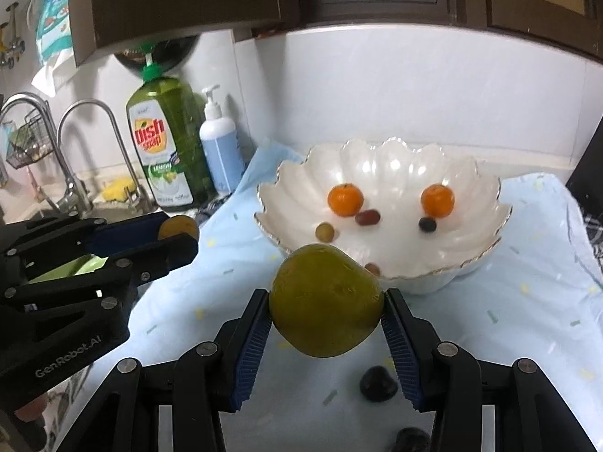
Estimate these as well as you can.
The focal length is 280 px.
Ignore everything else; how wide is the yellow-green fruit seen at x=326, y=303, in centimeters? 4 cm.
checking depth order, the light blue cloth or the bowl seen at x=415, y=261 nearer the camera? The light blue cloth.
